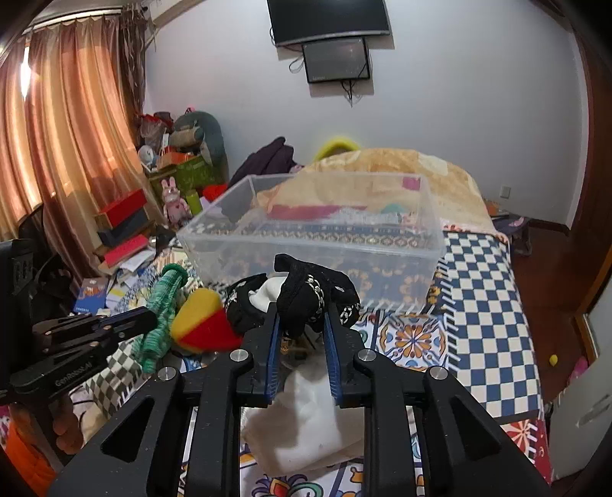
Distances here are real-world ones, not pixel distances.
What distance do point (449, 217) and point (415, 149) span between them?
1070 millimetres

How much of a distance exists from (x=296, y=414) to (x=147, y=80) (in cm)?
261.7

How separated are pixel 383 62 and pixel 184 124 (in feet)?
5.049

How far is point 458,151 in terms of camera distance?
121.1 centimetres

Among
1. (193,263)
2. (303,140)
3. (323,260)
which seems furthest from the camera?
(303,140)

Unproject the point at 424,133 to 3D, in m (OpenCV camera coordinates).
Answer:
(0.811, -0.780, 1.235)

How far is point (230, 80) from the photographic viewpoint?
1.355 meters

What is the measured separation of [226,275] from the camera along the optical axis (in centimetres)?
25.5

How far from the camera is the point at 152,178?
1486 millimetres

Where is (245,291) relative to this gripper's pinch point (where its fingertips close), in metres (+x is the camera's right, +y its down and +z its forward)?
(-0.040, -0.009, 0.040)

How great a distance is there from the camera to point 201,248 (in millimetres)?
234

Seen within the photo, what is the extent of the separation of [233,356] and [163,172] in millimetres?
1777

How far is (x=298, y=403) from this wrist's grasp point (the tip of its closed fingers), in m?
0.047

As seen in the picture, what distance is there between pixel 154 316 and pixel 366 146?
1583mm

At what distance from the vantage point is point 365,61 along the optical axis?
39.92 inches

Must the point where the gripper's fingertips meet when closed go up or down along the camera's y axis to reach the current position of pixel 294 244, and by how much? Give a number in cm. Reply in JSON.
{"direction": "up", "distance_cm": 4.4}

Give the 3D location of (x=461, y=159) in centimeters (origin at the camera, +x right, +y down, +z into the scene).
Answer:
(110.2, -63.9, 123.3)

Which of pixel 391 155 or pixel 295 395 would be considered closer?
pixel 295 395

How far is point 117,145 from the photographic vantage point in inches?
50.12

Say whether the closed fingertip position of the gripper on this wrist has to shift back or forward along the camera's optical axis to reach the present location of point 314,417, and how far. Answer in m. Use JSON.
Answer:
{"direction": "back", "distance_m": 0.034}

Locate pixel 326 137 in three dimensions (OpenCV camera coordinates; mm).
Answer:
(185, -795, 1473)

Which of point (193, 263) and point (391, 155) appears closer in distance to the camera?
point (193, 263)

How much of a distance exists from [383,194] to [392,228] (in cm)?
4.9

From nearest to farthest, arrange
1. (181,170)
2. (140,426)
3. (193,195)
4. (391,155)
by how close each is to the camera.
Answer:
1. (140,426)
2. (391,155)
3. (193,195)
4. (181,170)

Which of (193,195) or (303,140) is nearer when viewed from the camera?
(193,195)

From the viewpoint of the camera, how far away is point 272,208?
366mm

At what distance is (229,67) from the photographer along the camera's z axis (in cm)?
128.8
